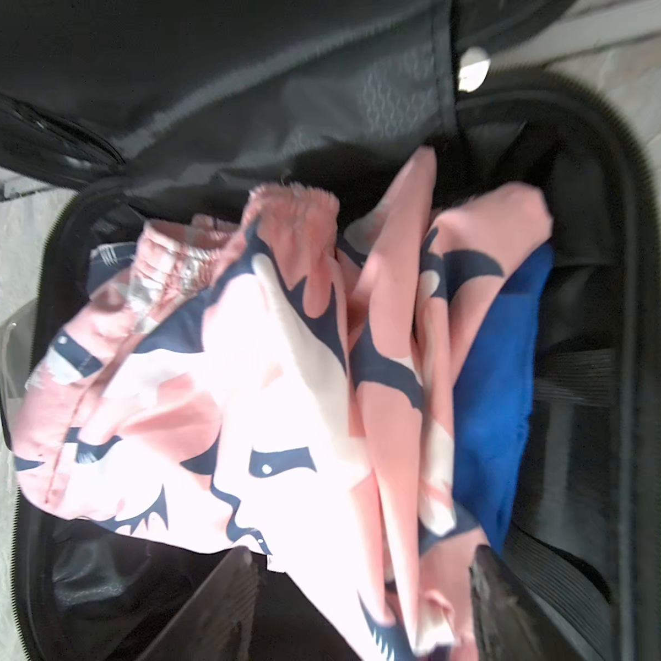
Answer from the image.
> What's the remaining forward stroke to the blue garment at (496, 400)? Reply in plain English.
Close to 6.2 centimeters.
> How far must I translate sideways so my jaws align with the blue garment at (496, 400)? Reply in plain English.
Just about 5.8 centimeters right.
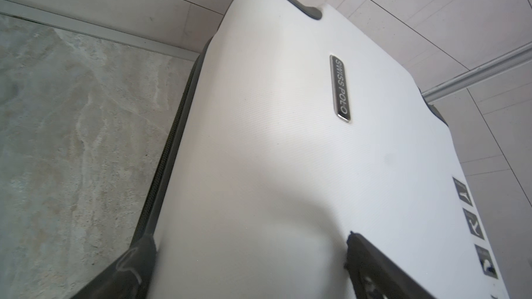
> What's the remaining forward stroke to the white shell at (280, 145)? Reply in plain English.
Close to 2.7 centimeters.
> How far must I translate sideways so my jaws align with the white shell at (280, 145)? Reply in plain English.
Just about 1.7 centimeters right.
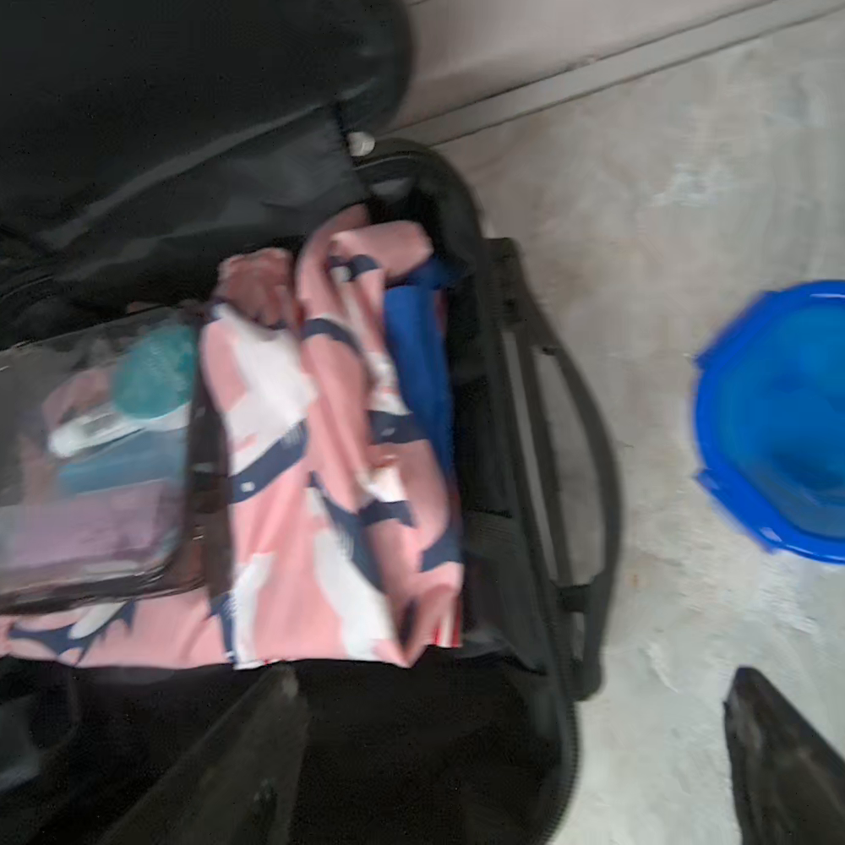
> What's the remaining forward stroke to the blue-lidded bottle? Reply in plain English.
Close to 11.0 centimeters.
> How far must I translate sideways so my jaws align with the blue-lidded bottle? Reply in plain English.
Just about 12.3 centimeters right.
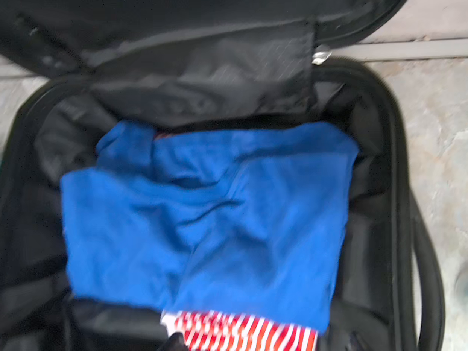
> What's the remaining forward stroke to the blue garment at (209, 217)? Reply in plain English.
Close to 15.7 centimeters.
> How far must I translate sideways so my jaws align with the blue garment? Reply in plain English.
Just about 4.8 centimeters left.
